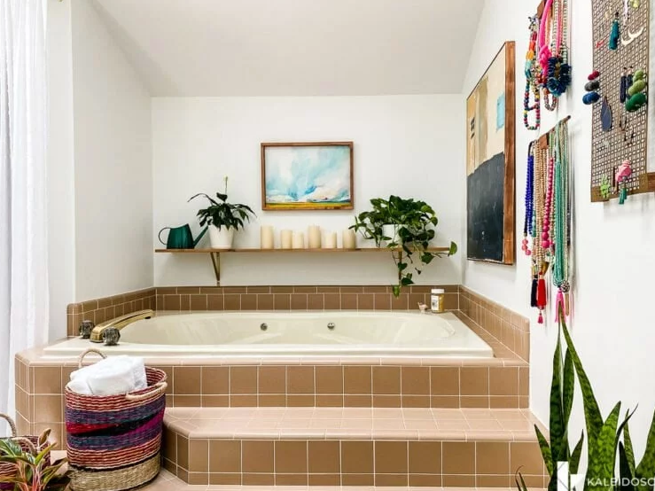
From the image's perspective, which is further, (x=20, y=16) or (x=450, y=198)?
(x=450, y=198)

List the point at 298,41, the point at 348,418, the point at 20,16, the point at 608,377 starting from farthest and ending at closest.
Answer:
the point at 298,41
the point at 20,16
the point at 348,418
the point at 608,377

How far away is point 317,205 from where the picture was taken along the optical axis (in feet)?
11.3

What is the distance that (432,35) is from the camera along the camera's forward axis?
294 cm

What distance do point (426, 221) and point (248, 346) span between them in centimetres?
171

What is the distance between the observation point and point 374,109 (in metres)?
3.46

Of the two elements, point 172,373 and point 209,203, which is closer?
point 172,373

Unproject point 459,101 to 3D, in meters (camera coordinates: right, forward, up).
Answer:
(0.92, 3.44, 1.00)

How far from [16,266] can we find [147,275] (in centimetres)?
106

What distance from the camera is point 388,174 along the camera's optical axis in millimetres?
3464

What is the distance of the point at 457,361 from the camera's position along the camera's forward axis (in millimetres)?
2056

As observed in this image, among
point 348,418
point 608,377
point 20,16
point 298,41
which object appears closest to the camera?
point 608,377

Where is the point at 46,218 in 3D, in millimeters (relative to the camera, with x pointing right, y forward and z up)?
(-1388, 2431, 133)

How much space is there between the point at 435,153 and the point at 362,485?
7.69 ft

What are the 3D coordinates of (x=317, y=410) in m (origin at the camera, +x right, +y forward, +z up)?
(-0.04, 2.05, -0.69)

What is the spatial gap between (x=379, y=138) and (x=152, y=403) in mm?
2364

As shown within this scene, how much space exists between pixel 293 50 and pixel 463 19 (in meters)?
1.02

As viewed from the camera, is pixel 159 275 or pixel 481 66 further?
pixel 159 275

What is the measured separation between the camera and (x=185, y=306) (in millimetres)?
3505

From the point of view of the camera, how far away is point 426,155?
3.46 metres

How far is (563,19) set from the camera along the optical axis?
1.61 m

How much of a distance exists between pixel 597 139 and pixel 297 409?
4.91ft

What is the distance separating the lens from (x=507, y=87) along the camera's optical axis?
7.18ft
